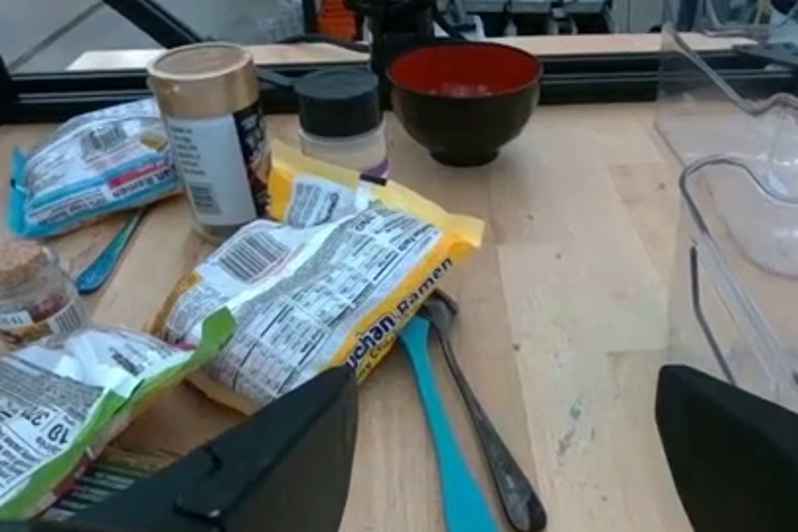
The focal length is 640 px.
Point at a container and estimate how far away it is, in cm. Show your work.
Location: (200, 78)
Edges: (173, 152), (263, 122)
Apparent size = √((263 - 173)² + (152 - 122)²) = 95 px
Actual size ≈ 5.4 cm
Depth = focal length × actual size / apparent size = 640 × 5.4 / 95 = 36.4 cm
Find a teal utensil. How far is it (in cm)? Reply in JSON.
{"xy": [469, 517], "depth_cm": 25.2}
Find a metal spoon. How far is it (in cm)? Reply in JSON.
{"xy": [522, 505], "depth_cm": 25.8}
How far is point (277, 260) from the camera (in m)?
0.326
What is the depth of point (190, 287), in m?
0.313
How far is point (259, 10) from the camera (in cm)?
316.6
